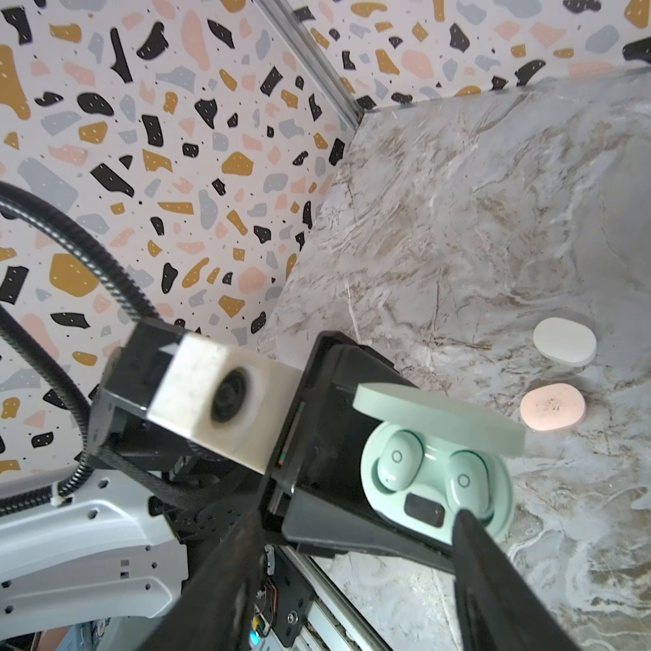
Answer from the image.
Prompt: Which direction, right or left, would you tug the pink case at (552, 407) to get it farther from the middle of the image?
Response: right

Prompt: Suppose the right side of the image were blacked out. Would the part of the pink case at (552, 407) be hidden?
Response: yes

Prompt: If each half of the frame held a separate inventory, which half's inventory, right or left, would contain the white case at (564, 340)?
Response: right

